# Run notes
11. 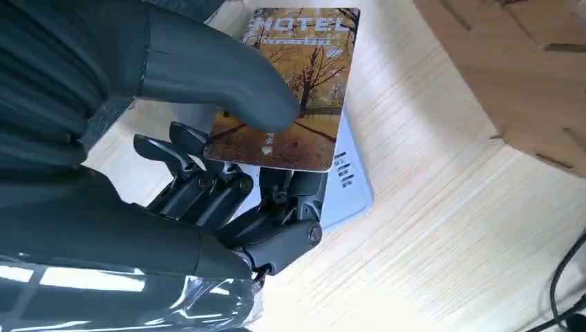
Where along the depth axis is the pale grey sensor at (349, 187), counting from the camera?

22 centimetres.

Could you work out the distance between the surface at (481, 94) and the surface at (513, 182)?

10 centimetres.

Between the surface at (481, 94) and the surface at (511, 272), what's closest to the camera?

The surface at (481, 94).

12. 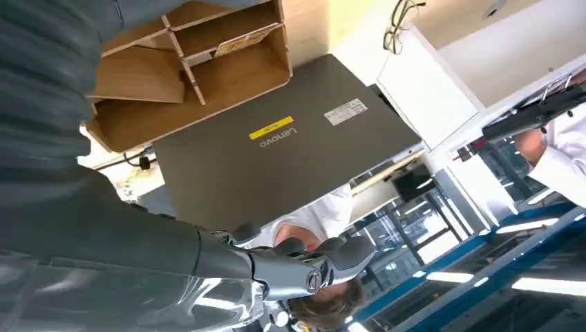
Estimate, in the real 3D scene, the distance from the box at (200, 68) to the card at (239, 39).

7 centimetres.

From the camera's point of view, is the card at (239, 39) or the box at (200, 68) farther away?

The box.

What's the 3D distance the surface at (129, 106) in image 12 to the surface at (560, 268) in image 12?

519 centimetres.

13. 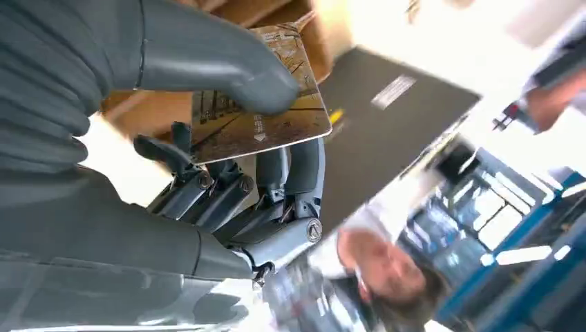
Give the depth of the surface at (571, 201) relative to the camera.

449 centimetres.

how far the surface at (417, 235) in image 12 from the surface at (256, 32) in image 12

552 centimetres.

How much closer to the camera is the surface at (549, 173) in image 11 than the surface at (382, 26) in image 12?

32 centimetres.

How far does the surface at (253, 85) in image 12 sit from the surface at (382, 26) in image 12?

38 centimetres.

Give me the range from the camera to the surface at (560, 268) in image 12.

379 centimetres.

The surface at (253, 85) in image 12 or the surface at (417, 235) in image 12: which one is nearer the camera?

The surface at (253, 85) in image 12.

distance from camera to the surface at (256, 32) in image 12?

27 centimetres.

